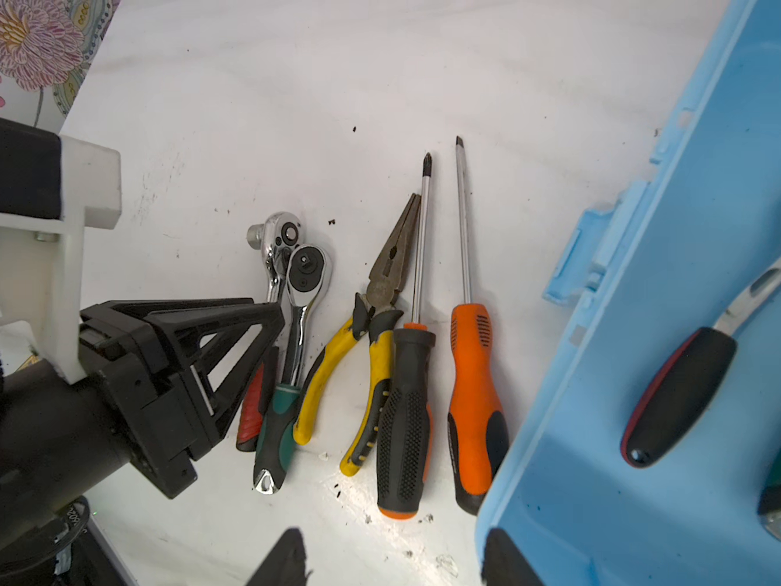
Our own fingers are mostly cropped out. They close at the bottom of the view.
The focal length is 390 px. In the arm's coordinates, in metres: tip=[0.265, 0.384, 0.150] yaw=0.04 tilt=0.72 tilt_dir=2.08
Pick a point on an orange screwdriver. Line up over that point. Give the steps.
Orange screwdriver: pixel (477, 424)
Going straight down, the gripper lands at: (465, 475)
Error right in the image ≈ 0.007 m
Error up in the image ≈ 0.024 m
Image right, in the arm's axes = (cos(yaw), sin(yaw)) = (cos(0.04), sin(0.04)) = (0.999, 0.040)
Image up, in the arm's axes = (-sin(yaw), cos(yaw)) = (-0.040, 0.999)
Move = error right * image right + error up * image up = 0.007 * (0.999, 0.040) + 0.024 * (-0.040, 0.999) = (0.006, 0.024) m
Target = tip + move = (0.265, 0.384) + (0.006, 0.024) = (0.271, 0.408) m
Distance to move = sqrt(0.006^2 + 0.024^2) = 0.025 m
Already lined up (within 0.02 m)? 0.025 >= 0.02, so no
